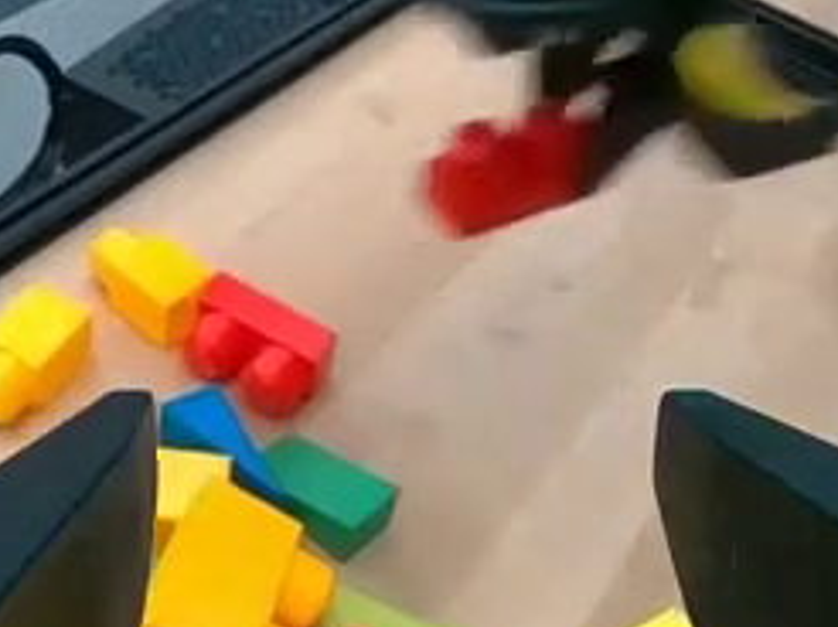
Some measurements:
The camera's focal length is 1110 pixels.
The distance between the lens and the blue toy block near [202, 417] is 44.6 cm.
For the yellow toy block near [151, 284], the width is 4.2 cm.
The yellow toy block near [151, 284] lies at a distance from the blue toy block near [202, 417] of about 7.4 cm.
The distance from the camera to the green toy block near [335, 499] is 43.9 cm.
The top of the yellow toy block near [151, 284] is 3.0 cm above the work surface.
